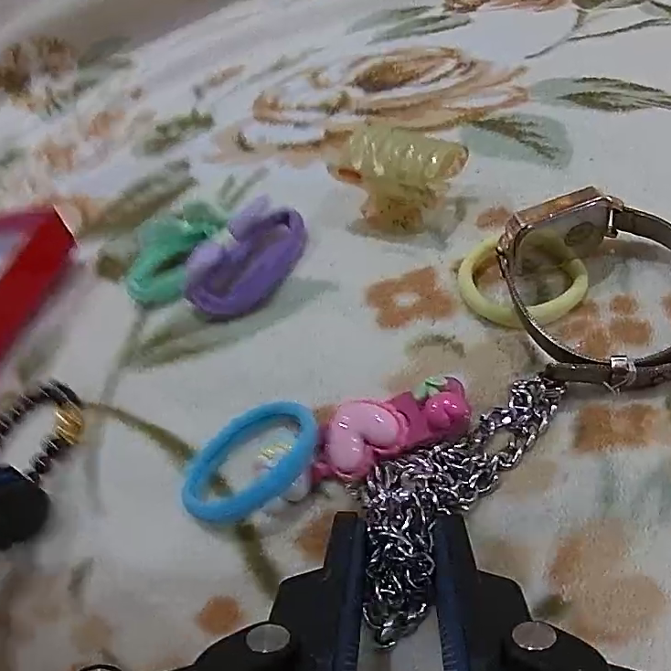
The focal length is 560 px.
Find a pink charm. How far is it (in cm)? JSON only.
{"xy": [368, 431], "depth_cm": 14.1}
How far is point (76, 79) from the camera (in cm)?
42.1
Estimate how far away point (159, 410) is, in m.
0.175
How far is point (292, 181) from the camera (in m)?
0.230
